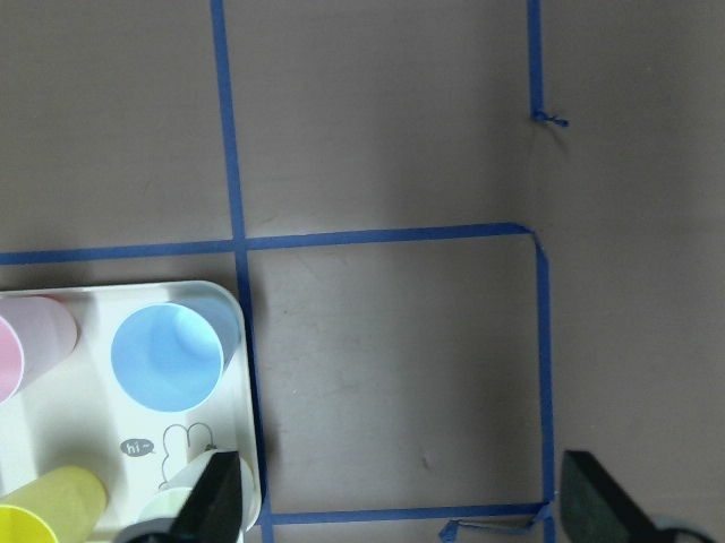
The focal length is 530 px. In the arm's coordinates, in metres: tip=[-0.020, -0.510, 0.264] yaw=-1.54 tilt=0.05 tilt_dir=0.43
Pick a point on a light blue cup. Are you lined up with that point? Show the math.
Light blue cup: pixel (170, 356)
Going straight down, the gripper lands at: (389, 322)
Error right in the image ≈ -0.172 m
Error up in the image ≈ -0.021 m
Image right, in the arm's axes = (cos(yaw), sin(yaw)) = (cos(-1.54), sin(-1.54)) = (0.031, -1.000)
Image up, in the arm's axes = (-sin(yaw), cos(yaw)) = (1.000, 0.031)
Move = error right × image right + error up × image up = -0.172 × (0.031, -1.000) + (-0.021) × (1.000, 0.031) = (-0.026, 0.171) m
Goal = tip + move = (-0.020, -0.510) + (-0.026, 0.171) = (-0.046, -0.339) m
Distance to move = √((-0.026)² + 0.171²) = 0.173 m
Lined up (within 0.02 m)? 0.173 ≥ 0.02, so no
